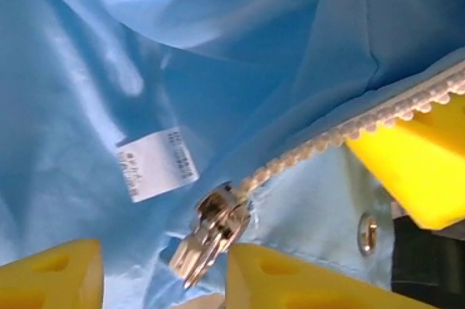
[request] Work out how far left or right the zipper slider at (207, 234) is from the claw. (in inches)
[reply] Right: 0.4 inches
[request] Forward distance along the tool axis, fingertips to the zipper slider at (207, 234) (inches)?
[reply] 0.4 inches
